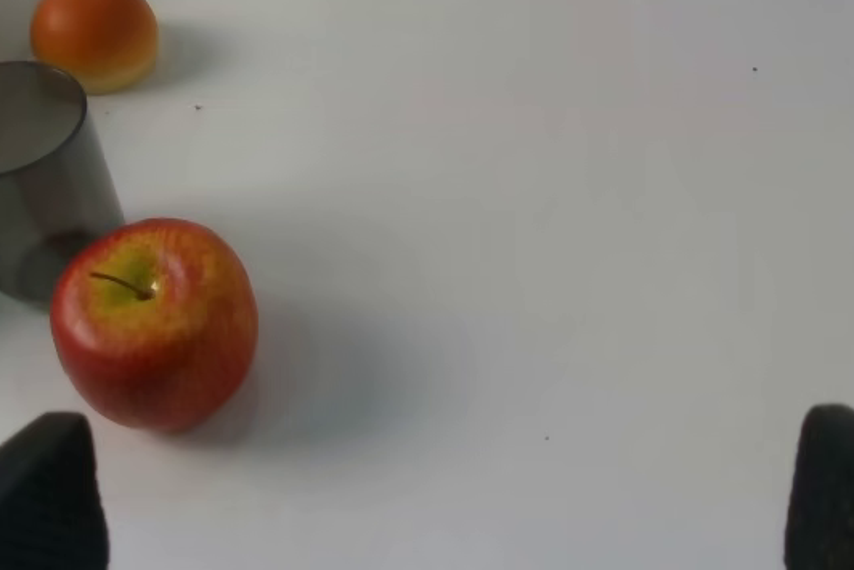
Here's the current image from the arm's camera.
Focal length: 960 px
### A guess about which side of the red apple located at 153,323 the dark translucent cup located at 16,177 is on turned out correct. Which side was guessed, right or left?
left

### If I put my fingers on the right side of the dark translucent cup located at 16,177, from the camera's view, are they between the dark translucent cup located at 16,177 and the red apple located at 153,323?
yes

